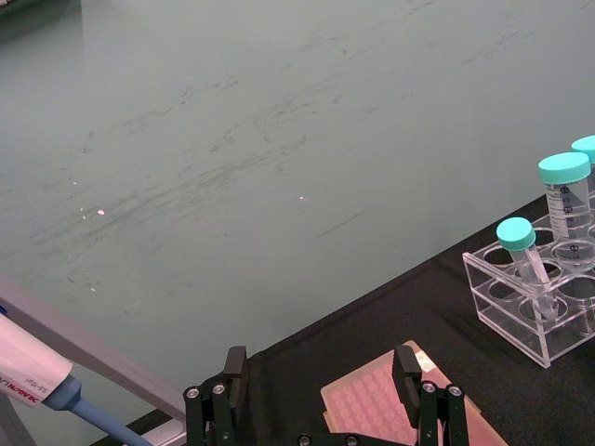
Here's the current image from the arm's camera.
camera depth of the slanted stand at (102, 355) = 30.2 cm.
farther object (point (351, 160) | point (486, 291)) = Point (351, 160).
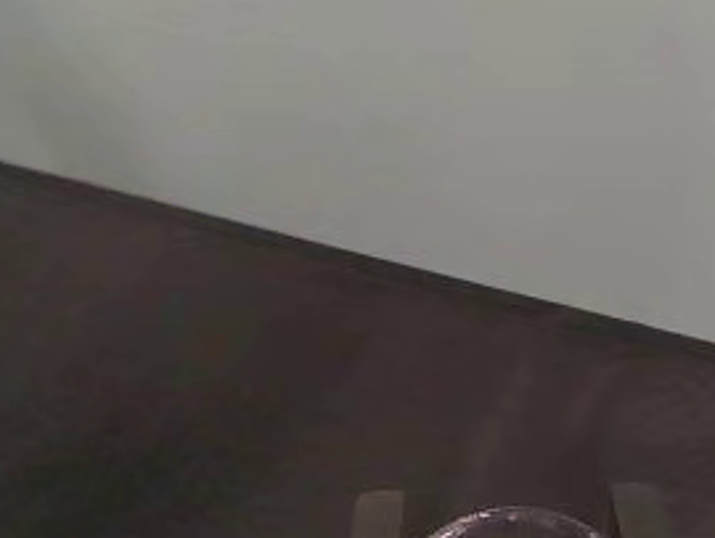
camera depth of point (713, 526) = 26.4 cm.
farther object (point (194, 239) | point (88, 11)) = Point (88, 11).
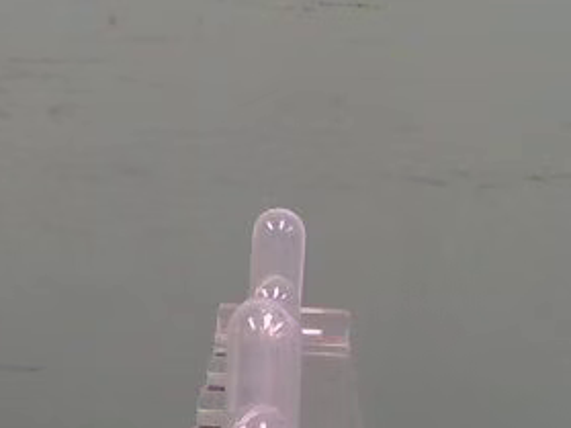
camera depth of point (205, 189) = 59.1 cm.
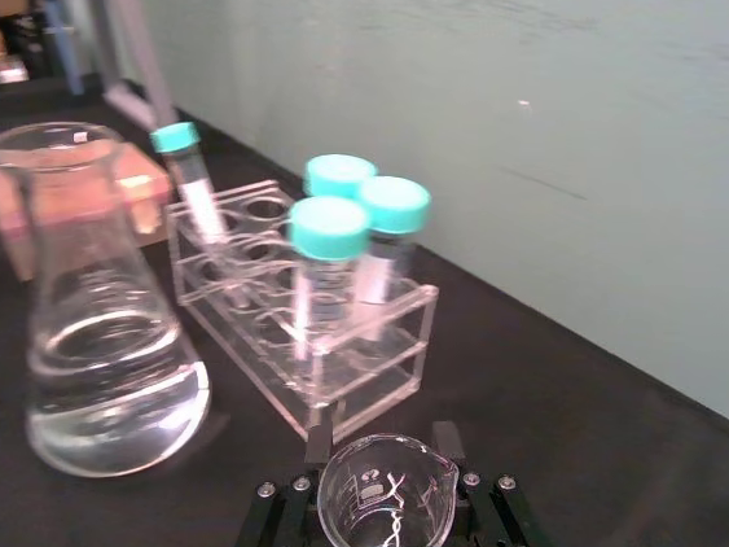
camera depth of point (475, 379) = 30.7 cm.
